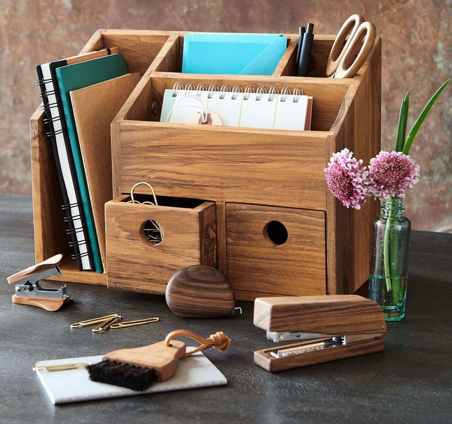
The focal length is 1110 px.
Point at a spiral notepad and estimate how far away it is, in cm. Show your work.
Pixel: (239, 105)
Opposite edges: (162, 102), (311, 110)
Size in the image = √((311 - 162)² + (110 - 102)²) = 149 px
True size ≈ 14.6 cm
Distance = focal length × true size / size in the image = 1110 × 14.6 / 149 = 108.8 cm
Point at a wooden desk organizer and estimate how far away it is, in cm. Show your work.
Pixel: (240, 171)
Opposite edges: (31, 128), (375, 203)
Size in the image = √((375 - 31)² + (203 - 128)²) = 352 px
True size ≈ 33.9 cm
Distance = focal length × true size / size in the image = 1110 × 33.9 / 352 = 106.9 cm
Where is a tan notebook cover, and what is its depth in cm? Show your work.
Pixel: (98, 139)
Opposite edges: (102, 83), (104, 271)
Size in the image = √((104 - 102)² + (271 - 83)²) = 188 px
True size ≈ 19.2 cm
Distance = focal length × true size / size in the image = 1110 × 19.2 / 188 = 113.4 cm
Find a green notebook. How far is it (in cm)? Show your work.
Pixel: (67, 86)
Opposite edges: (86, 61), (95, 271)
Size in the image = √((95 - 86)² + (271 - 61)²) = 210 px
True size ≈ 21.3 cm
Distance = focal length × true size / size in the image = 1110 × 21.3 / 210 = 112.6 cm
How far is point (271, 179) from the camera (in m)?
1.04
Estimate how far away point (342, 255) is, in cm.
104.9
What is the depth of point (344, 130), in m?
1.03
